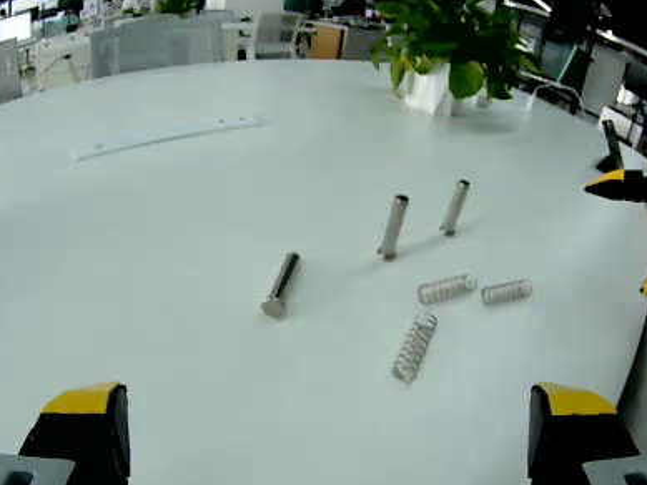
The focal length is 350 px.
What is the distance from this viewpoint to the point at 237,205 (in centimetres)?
33.3

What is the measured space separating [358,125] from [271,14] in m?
2.822

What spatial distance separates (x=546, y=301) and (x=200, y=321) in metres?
0.288

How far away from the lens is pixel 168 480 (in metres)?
0.133

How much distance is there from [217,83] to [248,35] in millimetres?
2591

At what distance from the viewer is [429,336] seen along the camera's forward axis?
231 mm

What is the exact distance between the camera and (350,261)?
0.941 ft

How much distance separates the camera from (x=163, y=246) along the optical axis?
271 mm

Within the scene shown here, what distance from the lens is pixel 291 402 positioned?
18.2cm

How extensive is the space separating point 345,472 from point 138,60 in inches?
44.96

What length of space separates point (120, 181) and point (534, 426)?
16.28 inches

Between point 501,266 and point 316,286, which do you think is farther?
point 501,266

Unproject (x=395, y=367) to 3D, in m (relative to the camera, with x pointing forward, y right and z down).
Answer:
(0.207, 0.045, 0.078)

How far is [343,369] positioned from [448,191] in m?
0.289

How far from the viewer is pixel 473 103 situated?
91.9 centimetres

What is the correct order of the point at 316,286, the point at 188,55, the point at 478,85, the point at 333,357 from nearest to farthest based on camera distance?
the point at 333,357 < the point at 316,286 < the point at 478,85 < the point at 188,55

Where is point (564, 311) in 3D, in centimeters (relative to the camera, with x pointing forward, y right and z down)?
(26.2, 22.0, 6.3)

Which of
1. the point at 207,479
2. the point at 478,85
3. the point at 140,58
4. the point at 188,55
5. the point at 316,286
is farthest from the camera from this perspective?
the point at 188,55

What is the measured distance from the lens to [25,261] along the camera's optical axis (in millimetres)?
228

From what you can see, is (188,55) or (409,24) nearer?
(409,24)

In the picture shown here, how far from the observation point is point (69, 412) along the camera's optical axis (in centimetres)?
7.0

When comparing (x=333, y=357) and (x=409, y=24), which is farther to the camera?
(x=409, y=24)

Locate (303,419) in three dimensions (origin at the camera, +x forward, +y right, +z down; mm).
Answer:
(175, -11, 97)
